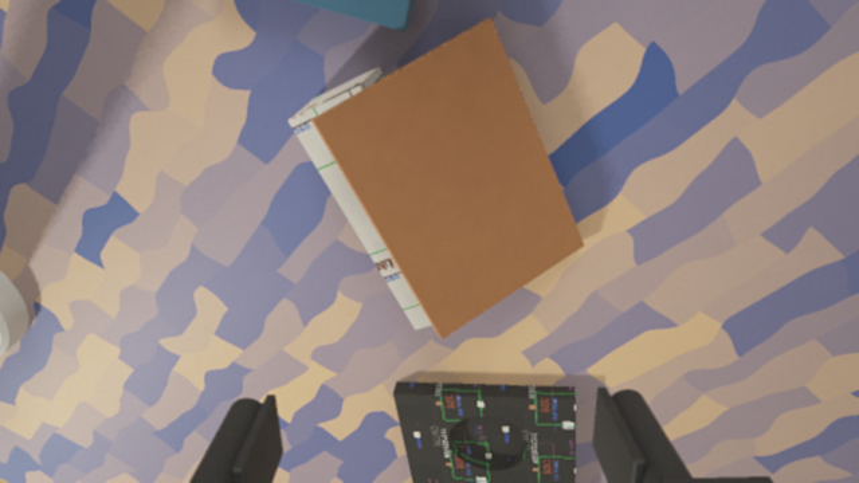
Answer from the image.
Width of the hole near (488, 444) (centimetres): 5
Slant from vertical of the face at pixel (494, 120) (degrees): 58
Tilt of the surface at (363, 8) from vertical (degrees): 90
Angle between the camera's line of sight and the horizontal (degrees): 58
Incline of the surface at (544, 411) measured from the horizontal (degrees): 0
